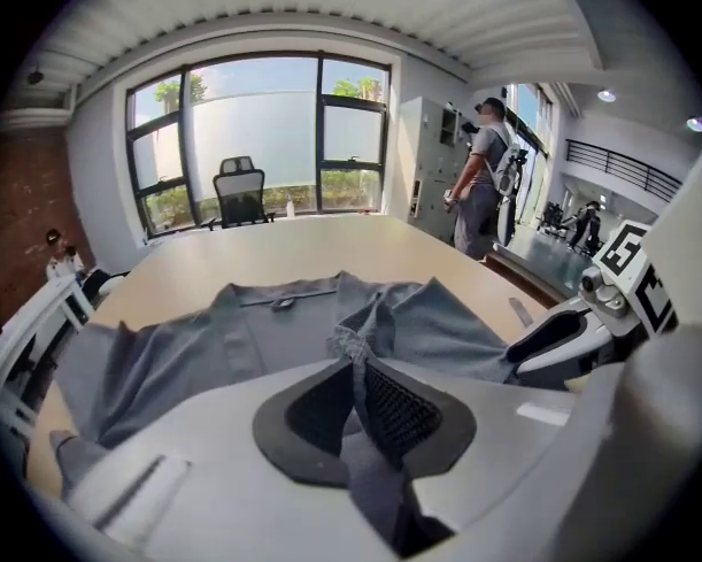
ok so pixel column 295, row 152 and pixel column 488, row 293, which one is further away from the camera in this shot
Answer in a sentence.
Ranking pixel column 295, row 152 and pixel column 488, row 293 by depth, the farther comes out as pixel column 295, row 152.
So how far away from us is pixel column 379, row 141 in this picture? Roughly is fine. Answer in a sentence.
Pixel column 379, row 141 has a depth from the camera of 2.0 m.
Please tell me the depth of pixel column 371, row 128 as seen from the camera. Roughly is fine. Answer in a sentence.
The estimated depth of pixel column 371, row 128 from the camera is 1.9 m.
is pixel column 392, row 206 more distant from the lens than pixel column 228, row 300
Yes
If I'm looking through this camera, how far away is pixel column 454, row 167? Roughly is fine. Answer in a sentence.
The camera sees pixel column 454, row 167 at a depth of 1.7 m.
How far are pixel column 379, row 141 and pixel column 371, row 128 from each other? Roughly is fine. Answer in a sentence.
Measured point to point, pixel column 379, row 141 and pixel column 371, row 128 are 0.2 m apart.
